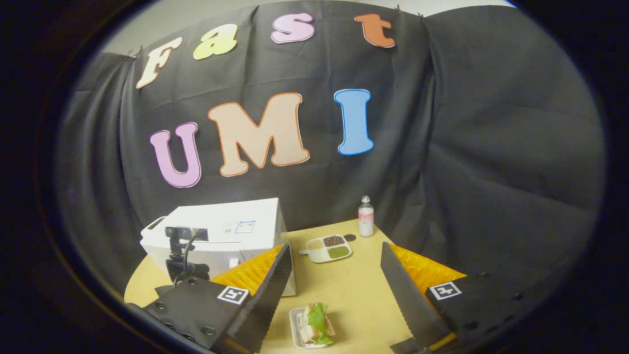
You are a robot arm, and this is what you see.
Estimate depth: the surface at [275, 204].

About 0.548 metres from the camera.

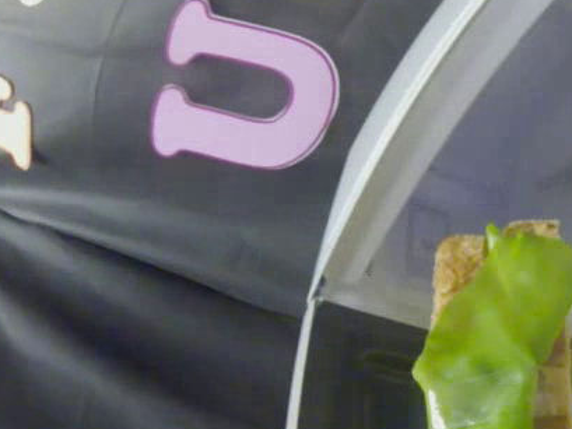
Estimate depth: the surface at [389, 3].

About 0.521 metres from the camera.

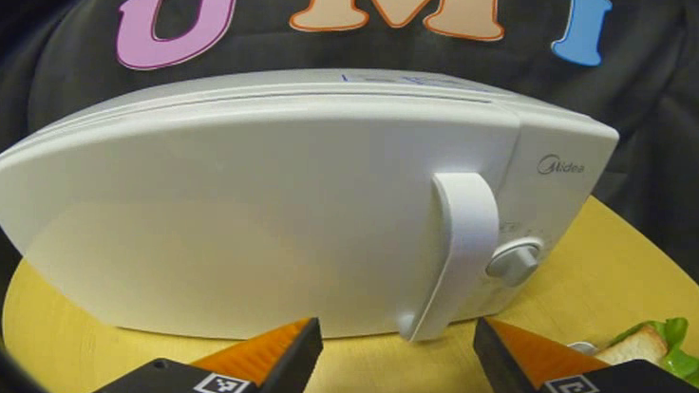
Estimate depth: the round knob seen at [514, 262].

About 0.162 metres from the camera.

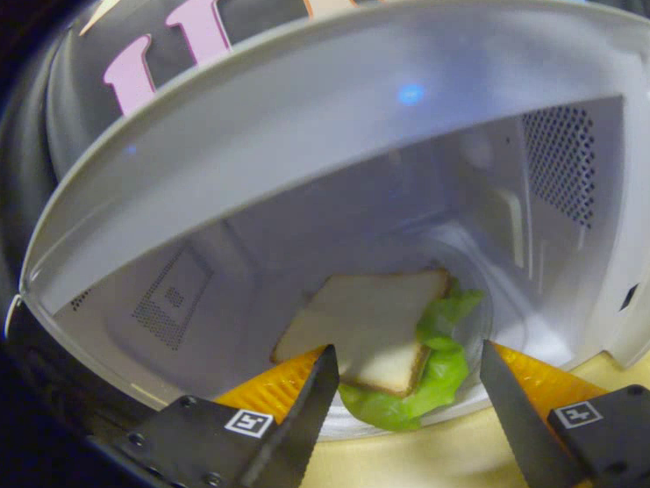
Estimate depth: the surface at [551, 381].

About 0.068 metres from the camera.

